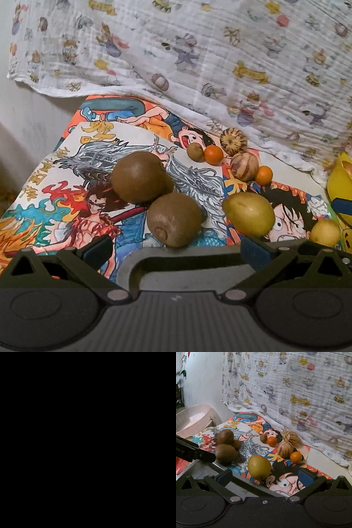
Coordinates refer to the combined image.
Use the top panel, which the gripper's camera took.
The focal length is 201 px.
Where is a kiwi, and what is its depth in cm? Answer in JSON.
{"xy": [173, 219], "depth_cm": 19.3}
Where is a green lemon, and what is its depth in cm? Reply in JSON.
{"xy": [249, 214], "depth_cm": 23.1}
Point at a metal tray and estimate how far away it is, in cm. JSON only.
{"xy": [188, 264], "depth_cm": 19.7}
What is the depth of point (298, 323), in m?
0.04
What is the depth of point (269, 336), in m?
0.04
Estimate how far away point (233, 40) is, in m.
0.27
